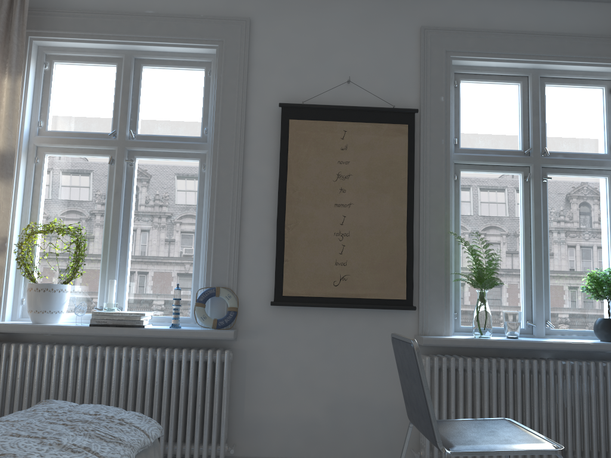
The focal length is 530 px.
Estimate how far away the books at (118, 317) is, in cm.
280.3
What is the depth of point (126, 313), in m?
2.798
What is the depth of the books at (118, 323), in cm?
280.6
